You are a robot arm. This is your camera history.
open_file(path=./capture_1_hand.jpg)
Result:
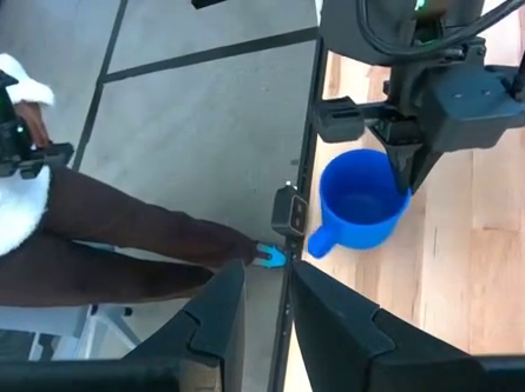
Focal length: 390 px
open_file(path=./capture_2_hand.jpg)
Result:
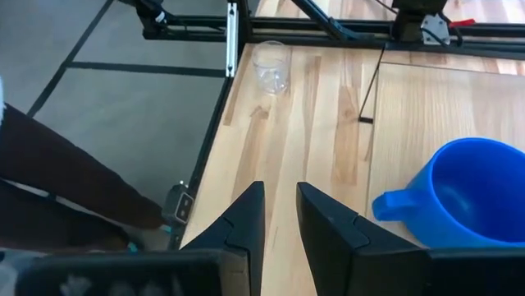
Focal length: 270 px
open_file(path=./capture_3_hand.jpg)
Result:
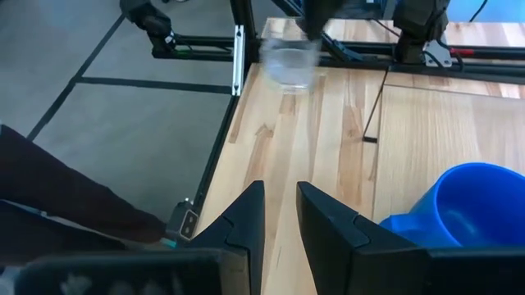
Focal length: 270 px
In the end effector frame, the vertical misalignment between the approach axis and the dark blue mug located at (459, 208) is 98 millimeters down.
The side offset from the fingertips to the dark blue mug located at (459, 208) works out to 193 millimeters right.
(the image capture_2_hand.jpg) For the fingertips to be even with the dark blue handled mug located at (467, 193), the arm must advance 139 millimeters.
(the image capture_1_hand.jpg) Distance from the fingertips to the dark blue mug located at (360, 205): 337 millimeters.
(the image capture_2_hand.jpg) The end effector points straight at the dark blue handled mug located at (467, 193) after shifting 199 millimeters right and 81 millimeters down.
